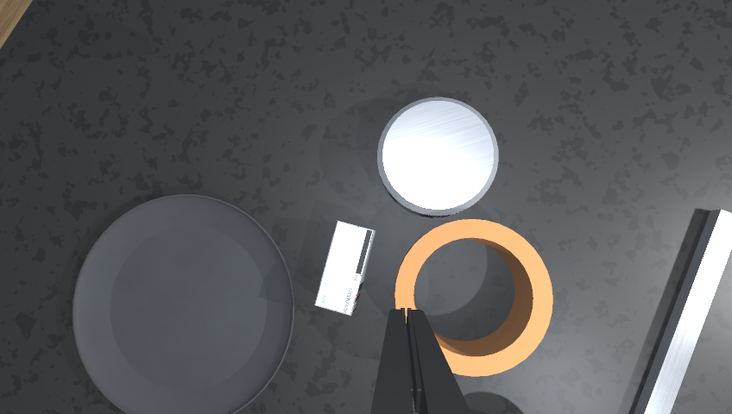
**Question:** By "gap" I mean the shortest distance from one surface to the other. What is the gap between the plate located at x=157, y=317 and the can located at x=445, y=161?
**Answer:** About 9.3 cm.

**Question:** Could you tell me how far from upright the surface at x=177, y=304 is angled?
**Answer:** About 90°.

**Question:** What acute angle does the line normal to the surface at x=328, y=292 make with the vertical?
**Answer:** About 0°.

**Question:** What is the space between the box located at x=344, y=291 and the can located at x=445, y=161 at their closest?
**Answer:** About 2.7 cm.

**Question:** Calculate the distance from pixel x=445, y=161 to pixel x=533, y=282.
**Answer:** About 9.8 cm.

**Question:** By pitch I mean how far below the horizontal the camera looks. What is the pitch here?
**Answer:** About 83°.

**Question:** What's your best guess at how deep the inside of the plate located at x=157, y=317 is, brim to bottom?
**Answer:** About 1.0 cm.

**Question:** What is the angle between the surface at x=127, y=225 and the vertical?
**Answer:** About 66°.

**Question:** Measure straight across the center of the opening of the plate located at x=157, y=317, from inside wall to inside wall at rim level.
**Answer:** About 17.3 cm.

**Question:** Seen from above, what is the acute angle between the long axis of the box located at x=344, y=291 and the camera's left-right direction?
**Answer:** About 75°.

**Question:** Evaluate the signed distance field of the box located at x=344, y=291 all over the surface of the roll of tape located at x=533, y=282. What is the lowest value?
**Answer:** About 2.4 cm.

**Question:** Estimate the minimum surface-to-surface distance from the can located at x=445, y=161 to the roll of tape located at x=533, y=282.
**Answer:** About 0.6 cm.

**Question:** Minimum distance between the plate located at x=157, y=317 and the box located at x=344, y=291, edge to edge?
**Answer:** About 1.9 cm.

